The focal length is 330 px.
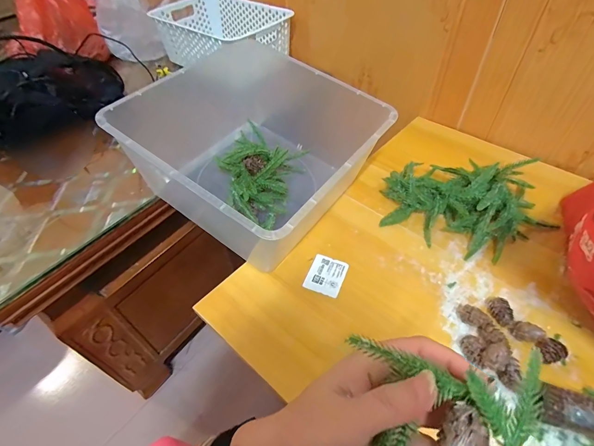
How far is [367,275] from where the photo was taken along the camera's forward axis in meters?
0.466

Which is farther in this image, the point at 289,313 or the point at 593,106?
the point at 593,106

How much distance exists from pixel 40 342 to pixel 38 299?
80.9 centimetres

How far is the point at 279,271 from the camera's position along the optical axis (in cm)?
47.1

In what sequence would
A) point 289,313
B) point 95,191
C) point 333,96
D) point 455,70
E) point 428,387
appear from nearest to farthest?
point 428,387 → point 289,313 → point 95,191 → point 455,70 → point 333,96

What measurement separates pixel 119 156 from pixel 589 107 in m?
0.842

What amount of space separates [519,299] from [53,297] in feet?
2.089

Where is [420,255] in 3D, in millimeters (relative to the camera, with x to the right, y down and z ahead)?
(178, 47, 480)

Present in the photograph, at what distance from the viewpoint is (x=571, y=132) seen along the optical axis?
57.0cm

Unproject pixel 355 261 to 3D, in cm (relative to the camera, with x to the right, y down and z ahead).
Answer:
(8.5, 5.6, 48.2)

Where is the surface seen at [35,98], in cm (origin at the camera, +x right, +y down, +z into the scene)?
(-52.2, -24.8, 66.7)

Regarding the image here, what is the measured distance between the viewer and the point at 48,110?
0.694m

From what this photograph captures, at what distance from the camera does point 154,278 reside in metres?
0.663

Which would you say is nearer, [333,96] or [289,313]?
[289,313]

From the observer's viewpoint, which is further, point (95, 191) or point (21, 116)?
point (21, 116)

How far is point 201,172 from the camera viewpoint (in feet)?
1.900

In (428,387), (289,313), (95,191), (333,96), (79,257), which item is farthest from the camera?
(333,96)

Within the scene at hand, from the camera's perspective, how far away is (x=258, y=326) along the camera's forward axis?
428 mm

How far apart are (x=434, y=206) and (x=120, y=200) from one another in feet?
1.621

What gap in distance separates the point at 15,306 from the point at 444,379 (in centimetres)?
51.9

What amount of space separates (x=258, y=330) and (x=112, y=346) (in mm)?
401

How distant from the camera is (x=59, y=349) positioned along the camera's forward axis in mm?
1086

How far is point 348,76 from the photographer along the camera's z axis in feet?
2.623
